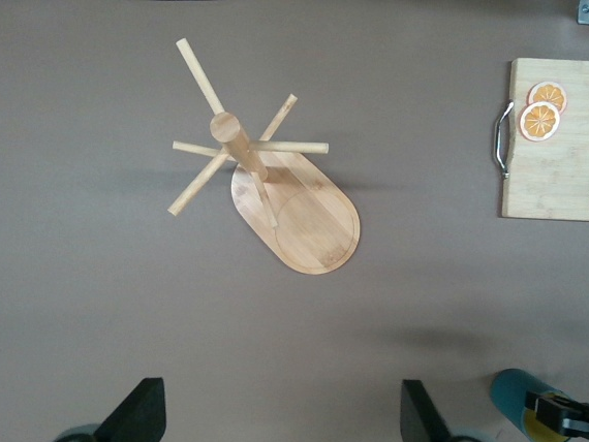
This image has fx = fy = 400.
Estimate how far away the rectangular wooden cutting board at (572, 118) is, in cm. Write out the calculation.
Actual size ~ 23.6 cm
Opposite edges: (568, 219), (575, 61)
Size in pixels = sqrt((575 - 568)**2 + (219 - 61)**2) = 158 px
Depth = focal length * actual size / size in pixels = 400 * 23.6 / 158 = 59.7 cm
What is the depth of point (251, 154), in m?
0.41
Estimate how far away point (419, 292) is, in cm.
62.7
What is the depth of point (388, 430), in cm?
64.0
